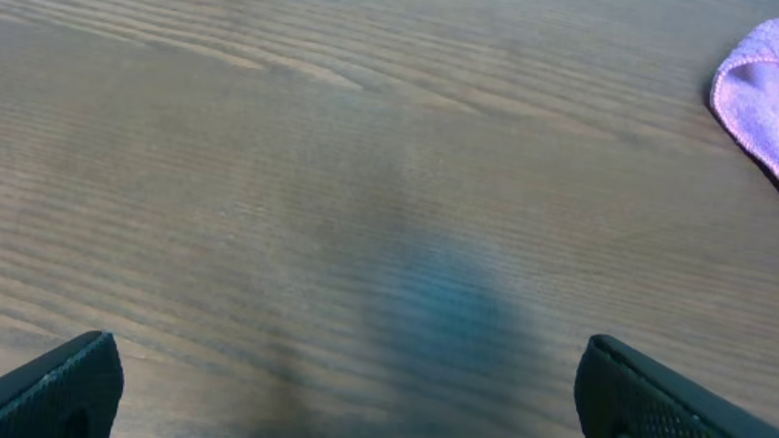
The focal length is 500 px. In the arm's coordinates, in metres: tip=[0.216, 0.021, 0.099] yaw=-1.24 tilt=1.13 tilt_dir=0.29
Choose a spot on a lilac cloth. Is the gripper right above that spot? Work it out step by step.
Lilac cloth: at (773, 85)
Spot straight below the gripper: below the picture
Gap right in the picture ≈ 0.312 m
Gap up in the picture ≈ 0.242 m
Picture right, in the arm's axes = (cos(yaw), sin(yaw)) = (cos(-1.24), sin(-1.24)) = (0.325, -0.946)
Picture up, in the arm's axes = (-sin(yaw), cos(yaw)) = (0.946, 0.325)
Move = gap right × picture right + gap up × picture up = 0.312 × (0.325, -0.946) + 0.242 × (0.946, 0.325) = (0.330, -0.217) m
Target = tip + move = (0.216, 0.021) + (0.330, -0.217) = (0.546, -0.196) m
Length of the move = √(0.330² + (-0.217)²) = 0.395 m
Lined up (within 0.02 m)? 0.395 ≥ 0.02, so no
